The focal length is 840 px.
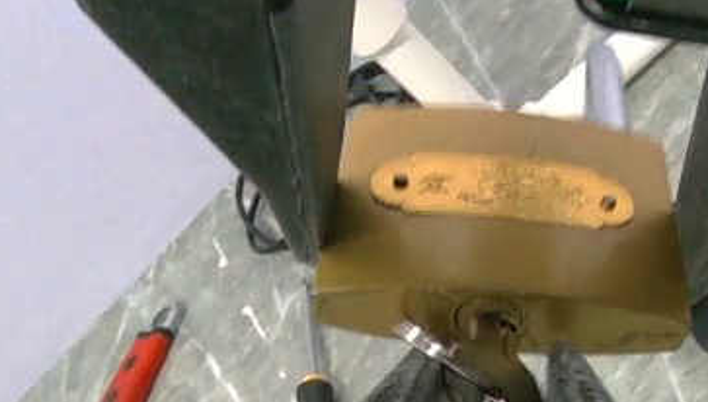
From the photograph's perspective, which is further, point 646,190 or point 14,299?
point 14,299

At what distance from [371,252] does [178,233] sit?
2.010 ft

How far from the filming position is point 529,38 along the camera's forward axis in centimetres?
56.7

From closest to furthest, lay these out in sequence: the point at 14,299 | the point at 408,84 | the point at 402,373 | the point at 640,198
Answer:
the point at 402,373 → the point at 640,198 → the point at 408,84 → the point at 14,299

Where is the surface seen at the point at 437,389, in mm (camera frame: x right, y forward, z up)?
(13, 124, -28)

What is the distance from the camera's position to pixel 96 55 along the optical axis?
0.670 metres

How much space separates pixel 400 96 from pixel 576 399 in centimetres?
52.0

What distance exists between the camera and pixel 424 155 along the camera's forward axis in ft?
0.527

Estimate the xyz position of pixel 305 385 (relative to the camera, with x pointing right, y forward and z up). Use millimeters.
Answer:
(-25, 473, -101)

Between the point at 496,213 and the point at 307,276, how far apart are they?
42.6 centimetres

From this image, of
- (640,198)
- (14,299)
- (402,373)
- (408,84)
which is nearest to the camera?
(402,373)

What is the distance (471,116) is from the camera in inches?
6.59

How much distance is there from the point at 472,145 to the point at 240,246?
1.669ft

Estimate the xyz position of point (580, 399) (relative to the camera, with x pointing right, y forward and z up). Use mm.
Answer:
(29, 104, -25)

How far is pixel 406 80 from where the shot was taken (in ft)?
1.403

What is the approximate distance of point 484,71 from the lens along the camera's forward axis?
578 millimetres

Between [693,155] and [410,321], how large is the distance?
60 mm

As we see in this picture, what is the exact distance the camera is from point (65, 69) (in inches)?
26.26

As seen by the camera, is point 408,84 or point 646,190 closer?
point 646,190

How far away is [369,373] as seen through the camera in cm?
47.3

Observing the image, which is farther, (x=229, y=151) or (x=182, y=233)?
(x=182, y=233)

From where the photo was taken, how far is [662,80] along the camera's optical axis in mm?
449

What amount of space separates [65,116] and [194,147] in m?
0.093
